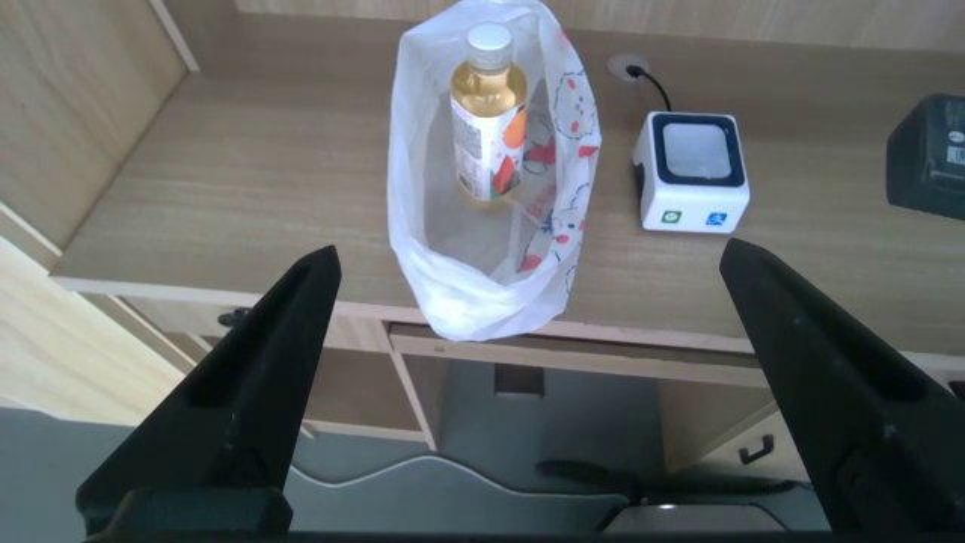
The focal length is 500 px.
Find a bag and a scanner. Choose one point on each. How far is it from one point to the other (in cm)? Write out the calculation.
Bag: pixel (490, 287), depth ≈ 36.6 cm
Scanner: pixel (691, 171), depth ≈ 46.7 cm
Gap across the image ≈ 22.0 cm
Depth gap = 46.7 - 36.6 = 10.1 cm
Total distance = sqrt(gap across the image^2 + depth gap^2) = sqrt(22.0^2 + 10.1^2) = 24.2 cm
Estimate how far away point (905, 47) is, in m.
0.664
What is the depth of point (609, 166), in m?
0.548
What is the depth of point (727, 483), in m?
0.972
